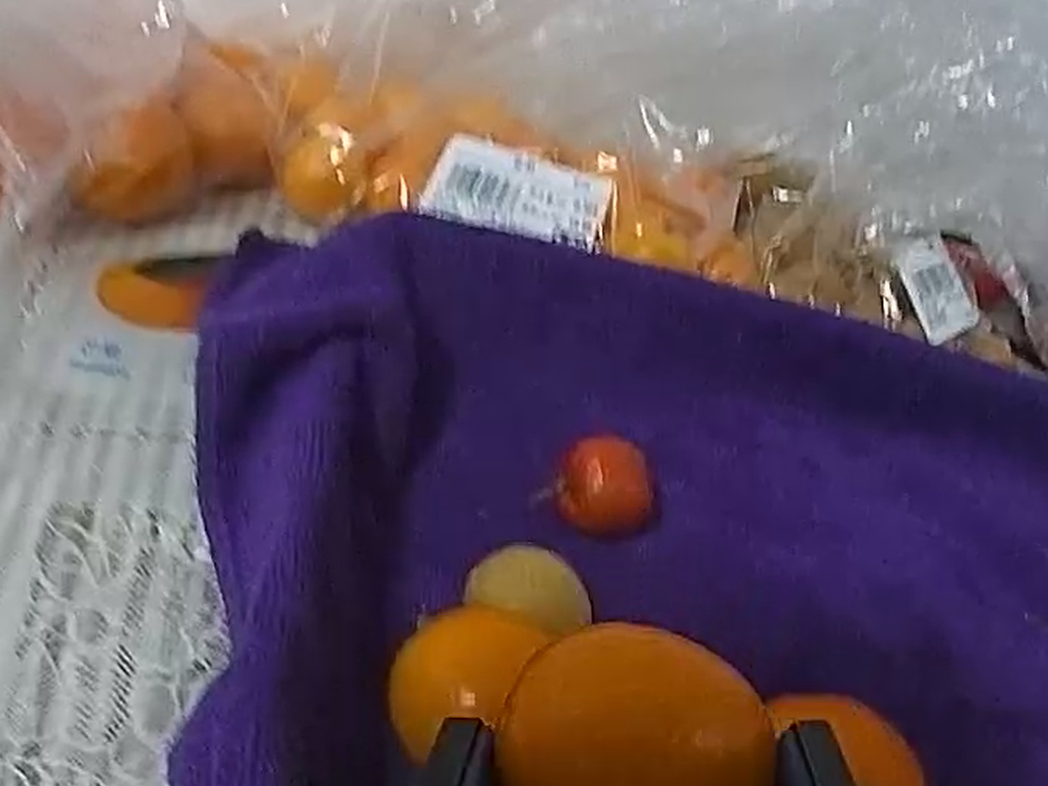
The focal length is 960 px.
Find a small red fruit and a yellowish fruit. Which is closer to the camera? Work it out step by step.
Small red fruit: at (606, 483), depth ≈ 21.6 cm
Yellowish fruit: at (528, 587), depth ≈ 18.0 cm
Depths: 18.0 < 21.6
Answer: yellowish fruit
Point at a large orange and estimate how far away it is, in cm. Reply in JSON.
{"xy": [621, 701], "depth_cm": 11.0}
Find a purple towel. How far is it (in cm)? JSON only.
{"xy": [808, 421], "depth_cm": 28.4}
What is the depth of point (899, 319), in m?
0.322
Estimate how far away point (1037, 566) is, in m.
0.273
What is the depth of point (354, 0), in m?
0.289
